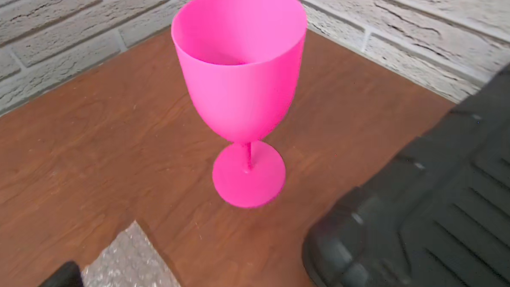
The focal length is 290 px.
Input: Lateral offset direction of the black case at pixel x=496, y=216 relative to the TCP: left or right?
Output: Right.
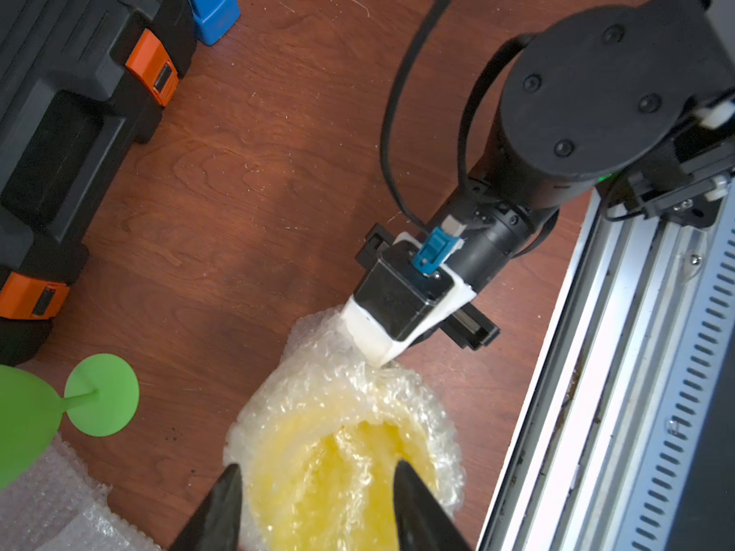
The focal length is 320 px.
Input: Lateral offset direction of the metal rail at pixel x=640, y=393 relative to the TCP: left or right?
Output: Right.
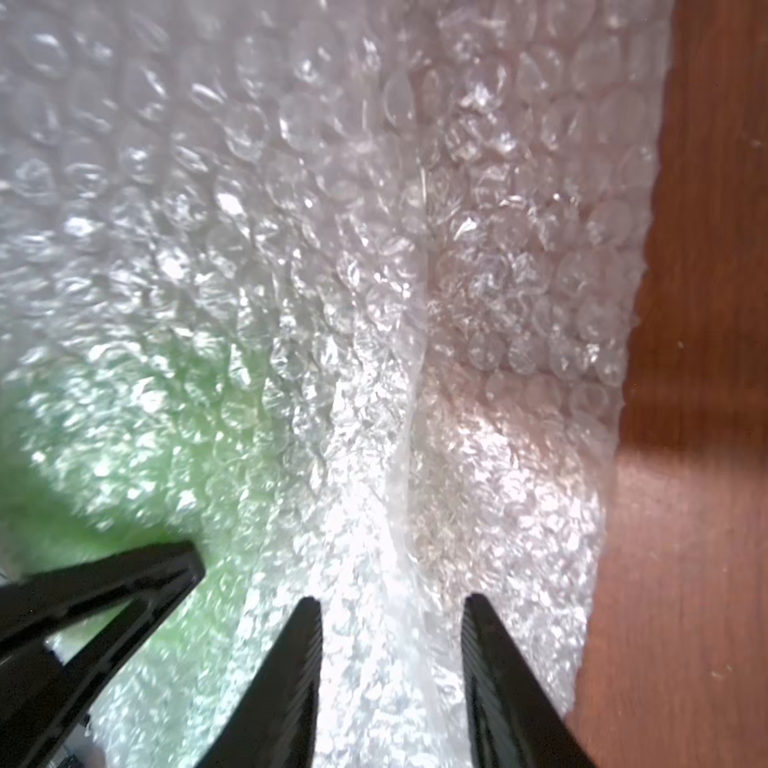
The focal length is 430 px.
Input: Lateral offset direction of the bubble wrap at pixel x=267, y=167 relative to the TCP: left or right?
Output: Left.
